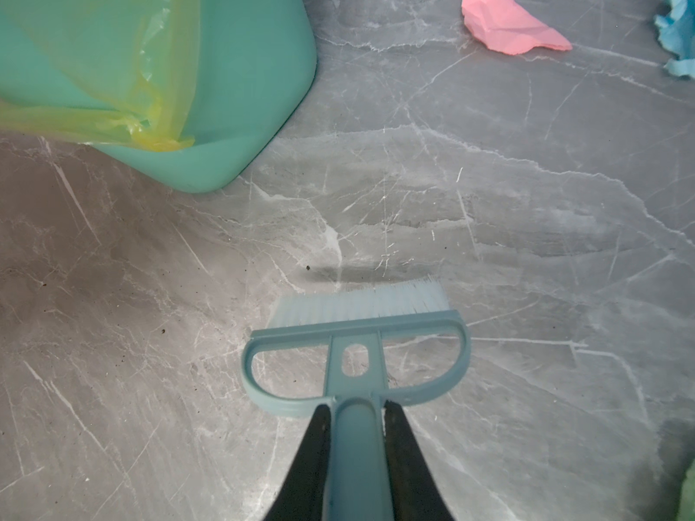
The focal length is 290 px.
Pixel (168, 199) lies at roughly 11.0 inches from the camera.
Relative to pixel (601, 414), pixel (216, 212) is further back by 4.0 inches.
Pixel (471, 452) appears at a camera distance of 6.8 inches.
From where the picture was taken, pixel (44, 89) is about 5.4 inches away.
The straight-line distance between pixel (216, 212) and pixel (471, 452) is 10.0 inches.
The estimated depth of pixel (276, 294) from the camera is 9.0 inches.
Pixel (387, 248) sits 8.4 inches from the camera.
